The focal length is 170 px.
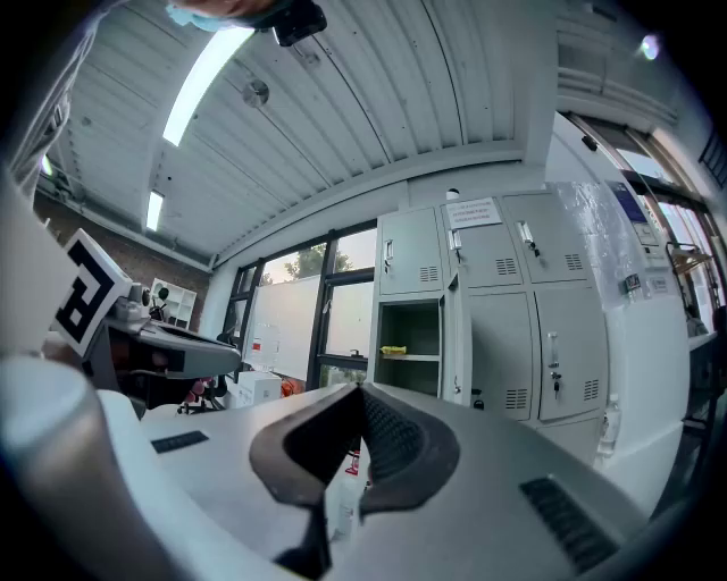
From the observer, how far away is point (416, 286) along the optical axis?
0.654 meters

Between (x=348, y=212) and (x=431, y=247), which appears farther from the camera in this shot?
(x=348, y=212)

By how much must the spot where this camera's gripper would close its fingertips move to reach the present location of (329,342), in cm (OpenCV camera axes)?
(-32.6, 41.6, 154.7)

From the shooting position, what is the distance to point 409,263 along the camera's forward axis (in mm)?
699

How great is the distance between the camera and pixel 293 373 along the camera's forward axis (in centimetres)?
176.1

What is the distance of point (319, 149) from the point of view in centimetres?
137.7

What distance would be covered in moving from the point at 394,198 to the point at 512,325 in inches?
64.00

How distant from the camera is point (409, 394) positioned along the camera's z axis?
0.294 ft

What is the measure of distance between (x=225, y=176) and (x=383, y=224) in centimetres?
220.9

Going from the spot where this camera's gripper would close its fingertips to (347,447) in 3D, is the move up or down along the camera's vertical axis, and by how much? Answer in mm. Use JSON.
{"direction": "down", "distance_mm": 42}

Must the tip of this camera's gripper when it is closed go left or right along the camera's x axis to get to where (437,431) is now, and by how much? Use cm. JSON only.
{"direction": "right", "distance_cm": 3.5}

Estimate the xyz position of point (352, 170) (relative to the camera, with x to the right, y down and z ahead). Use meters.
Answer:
(-0.118, -1.366, 1.638)

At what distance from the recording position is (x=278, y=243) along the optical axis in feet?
8.197

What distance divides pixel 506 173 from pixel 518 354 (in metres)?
1.603

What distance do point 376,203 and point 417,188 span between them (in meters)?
0.468

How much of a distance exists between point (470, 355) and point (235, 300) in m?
3.857

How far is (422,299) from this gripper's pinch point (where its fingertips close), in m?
0.572

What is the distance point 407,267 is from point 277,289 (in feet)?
7.334

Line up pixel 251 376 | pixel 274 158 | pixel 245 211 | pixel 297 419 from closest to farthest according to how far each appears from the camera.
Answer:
1. pixel 297 419
2. pixel 251 376
3. pixel 274 158
4. pixel 245 211

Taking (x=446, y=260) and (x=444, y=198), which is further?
(x=444, y=198)

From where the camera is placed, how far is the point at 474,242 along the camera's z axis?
0.592m

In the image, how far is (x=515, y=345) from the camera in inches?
16.88

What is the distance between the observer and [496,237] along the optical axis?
552 mm

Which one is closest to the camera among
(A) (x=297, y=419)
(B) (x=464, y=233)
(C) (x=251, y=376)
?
(A) (x=297, y=419)

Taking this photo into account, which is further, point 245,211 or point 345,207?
point 245,211

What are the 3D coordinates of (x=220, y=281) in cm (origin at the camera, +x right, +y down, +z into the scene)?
(-303.5, -27.9, 303.2)

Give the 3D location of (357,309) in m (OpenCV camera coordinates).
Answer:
(-0.059, 0.136, 1.616)
